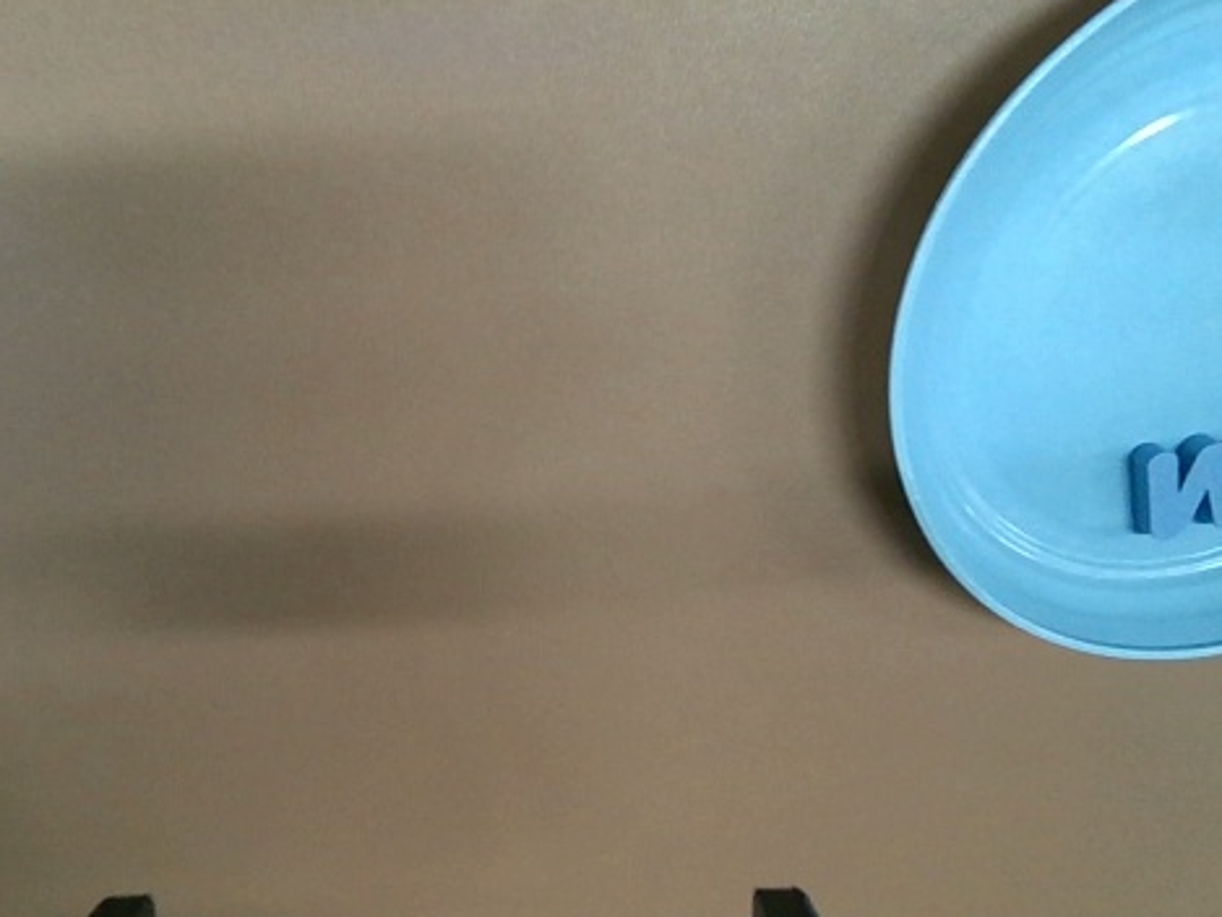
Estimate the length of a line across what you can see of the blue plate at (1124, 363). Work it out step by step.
Actual span ~ 18.1 cm
Opposite edges: (1121, 1), (1121, 655)
Apparent span = 655 - 1 = 654 px
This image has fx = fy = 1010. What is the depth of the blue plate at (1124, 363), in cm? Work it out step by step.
Distance from the camera = focal length * actual span / apparent span = 1010 * 18.1 / 654 = 28.0 cm
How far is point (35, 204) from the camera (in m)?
0.26
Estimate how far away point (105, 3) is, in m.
0.24
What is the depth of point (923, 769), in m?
0.35
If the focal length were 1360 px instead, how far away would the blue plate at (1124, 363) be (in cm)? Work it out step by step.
Distance from the camera = focal length * actual span / apparent span = 1360 * 18.1 / 654 = 37.6 cm
